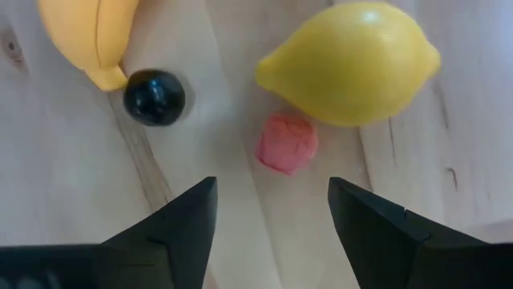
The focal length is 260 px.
Q1. Reading the scene left to right like a line of text, which comes first, the lemon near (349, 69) or the banana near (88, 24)?
A1. the banana

Q2. Split the photo with one vertical cut so the banana and the lemon land in different parts: is the lemon in the left or right part?
A2. right

